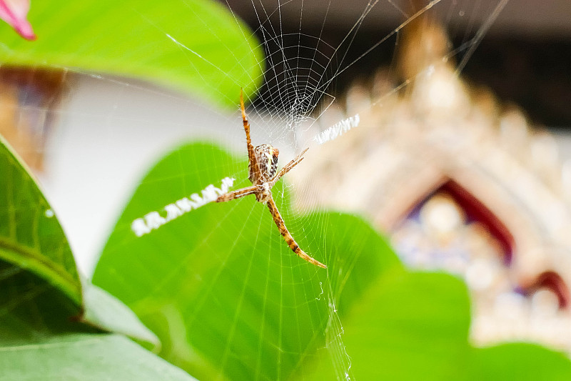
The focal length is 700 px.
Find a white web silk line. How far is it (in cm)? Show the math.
Position in the image: (179, 208)
Edges: (133, 231), (235, 179)
Size in the image = √((235 − 133)² + (231 − 179)²) = 114 px
Actual size ≈ 2.6 cm
Depth = focal length × actual size / size in the image = 700 × 2.6 / 114 = 16.0 cm
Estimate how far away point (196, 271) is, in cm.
15.2
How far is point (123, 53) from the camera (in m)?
0.13
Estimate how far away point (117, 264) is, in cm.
14.6
